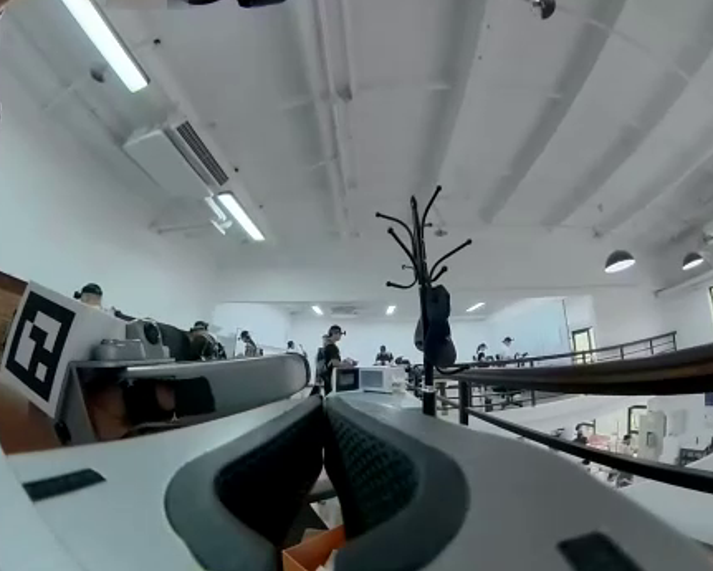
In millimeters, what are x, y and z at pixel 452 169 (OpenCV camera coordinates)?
(1522, -1767, 3609)

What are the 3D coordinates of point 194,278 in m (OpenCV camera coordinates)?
(-3.149, -0.103, 4.287)

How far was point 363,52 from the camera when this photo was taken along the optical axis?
6.423ft

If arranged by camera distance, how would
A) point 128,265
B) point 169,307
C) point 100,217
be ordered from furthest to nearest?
point 169,307 > point 128,265 > point 100,217

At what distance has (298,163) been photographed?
3.223 m

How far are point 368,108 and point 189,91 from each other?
2.078 metres

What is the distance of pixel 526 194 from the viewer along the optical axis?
3994 millimetres

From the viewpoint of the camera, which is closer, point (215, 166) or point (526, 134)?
point (215, 166)

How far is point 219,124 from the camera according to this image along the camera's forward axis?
243.5 cm

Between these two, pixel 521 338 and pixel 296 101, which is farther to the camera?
pixel 521 338

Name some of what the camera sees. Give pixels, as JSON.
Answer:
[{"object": "orange box", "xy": [308, 561]}]

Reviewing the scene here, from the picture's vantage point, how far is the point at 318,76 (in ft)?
6.523

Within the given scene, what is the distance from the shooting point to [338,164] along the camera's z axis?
10.265 feet

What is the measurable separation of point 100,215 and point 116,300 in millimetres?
1209

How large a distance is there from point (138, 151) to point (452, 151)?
3.992 meters

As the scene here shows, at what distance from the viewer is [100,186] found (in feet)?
7.156

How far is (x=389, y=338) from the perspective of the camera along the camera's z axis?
553.9 centimetres

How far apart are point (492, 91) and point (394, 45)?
130.0 centimetres
